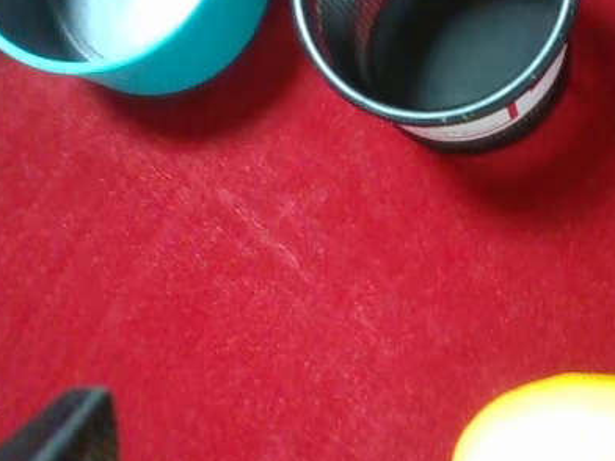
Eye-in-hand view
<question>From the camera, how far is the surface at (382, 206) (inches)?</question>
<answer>The estimated depth of the surface at (382, 206) from the camera is 15in.</answer>
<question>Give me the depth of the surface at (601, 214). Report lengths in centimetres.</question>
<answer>The camera sees the surface at (601, 214) at a depth of 36cm.</answer>
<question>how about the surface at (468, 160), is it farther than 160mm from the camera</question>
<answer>Yes.</answer>
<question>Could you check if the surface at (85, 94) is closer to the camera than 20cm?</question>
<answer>No.</answer>
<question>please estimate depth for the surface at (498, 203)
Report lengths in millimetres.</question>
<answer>Along the camera's viewing axis, the surface at (498, 203) is 367mm out.</answer>
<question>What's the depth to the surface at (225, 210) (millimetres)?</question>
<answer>Measured from the camera, the surface at (225, 210) is 396mm away.</answer>
